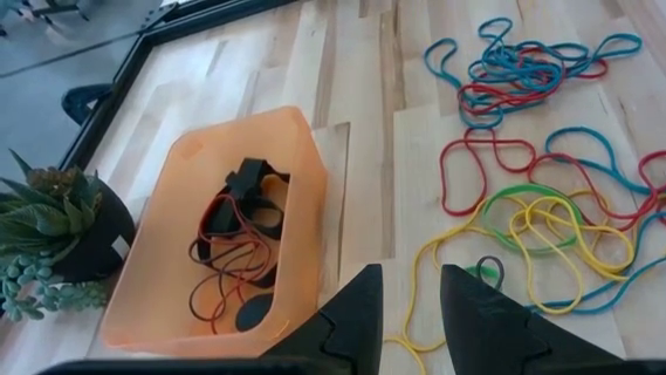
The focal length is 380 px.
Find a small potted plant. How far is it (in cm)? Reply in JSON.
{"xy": [66, 220], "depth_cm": 29.4}
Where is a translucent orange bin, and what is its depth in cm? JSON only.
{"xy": [149, 324], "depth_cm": 26.9}
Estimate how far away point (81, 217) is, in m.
0.30
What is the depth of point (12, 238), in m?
0.27
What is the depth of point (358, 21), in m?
0.47
